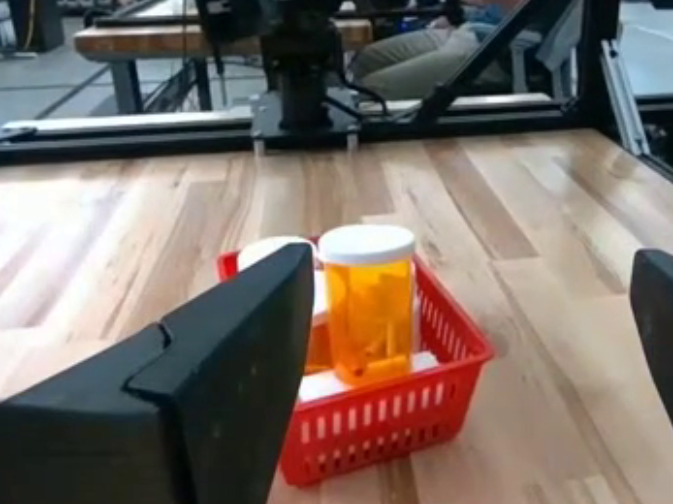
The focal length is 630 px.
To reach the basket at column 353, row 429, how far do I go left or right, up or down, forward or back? 43 millimeters left, 152 millimeters down and 132 millimeters forward
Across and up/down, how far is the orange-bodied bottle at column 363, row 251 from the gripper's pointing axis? 38 millimeters left and 72 millimeters down
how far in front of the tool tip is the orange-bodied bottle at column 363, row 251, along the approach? Approx. 153 millimeters
